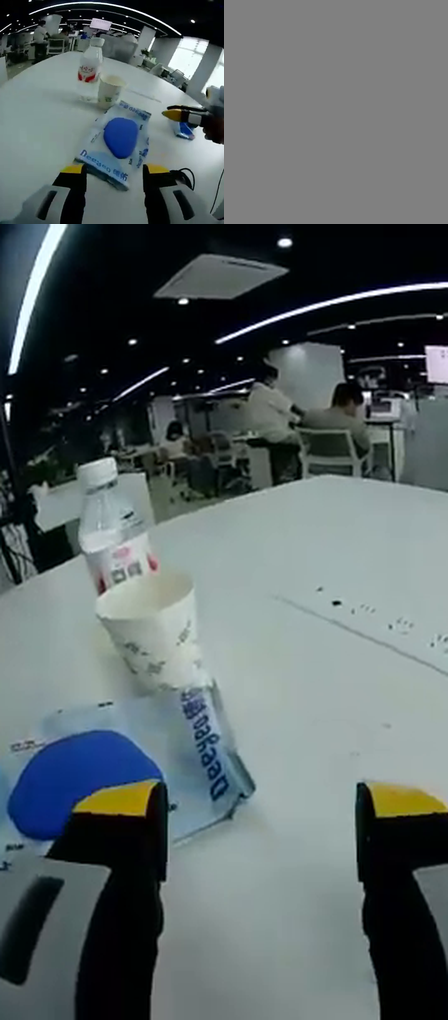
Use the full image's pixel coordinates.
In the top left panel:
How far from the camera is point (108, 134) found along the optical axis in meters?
0.207

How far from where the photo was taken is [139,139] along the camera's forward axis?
21.9cm

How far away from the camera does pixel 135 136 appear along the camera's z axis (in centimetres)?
21.7

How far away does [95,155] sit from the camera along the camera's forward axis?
167mm

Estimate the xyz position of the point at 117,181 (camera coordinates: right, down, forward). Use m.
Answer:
(0.006, 0.121, 0.141)

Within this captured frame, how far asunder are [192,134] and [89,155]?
361 mm

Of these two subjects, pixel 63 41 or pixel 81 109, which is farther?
pixel 63 41

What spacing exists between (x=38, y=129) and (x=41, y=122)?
1.9 cm

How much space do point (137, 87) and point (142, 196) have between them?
40.0 centimetres

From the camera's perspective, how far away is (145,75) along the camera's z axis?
0.586 m

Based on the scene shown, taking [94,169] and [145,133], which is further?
[145,133]

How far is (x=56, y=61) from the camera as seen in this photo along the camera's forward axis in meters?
0.514

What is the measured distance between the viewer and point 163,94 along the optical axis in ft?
1.453

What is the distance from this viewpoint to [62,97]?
0.274 metres

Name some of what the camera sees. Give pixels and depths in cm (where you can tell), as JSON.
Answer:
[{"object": "clear bottle", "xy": [90, 70]}, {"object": "small blue packet", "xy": [184, 130], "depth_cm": 28.4}, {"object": "white table", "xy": [30, 130]}, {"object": "paper cup", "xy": [109, 91], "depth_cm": 24.9}]

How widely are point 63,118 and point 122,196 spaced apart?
209 mm

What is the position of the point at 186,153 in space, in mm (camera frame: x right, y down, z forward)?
(220, 122, 213)

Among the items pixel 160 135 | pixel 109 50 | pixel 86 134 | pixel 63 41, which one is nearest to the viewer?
pixel 86 134
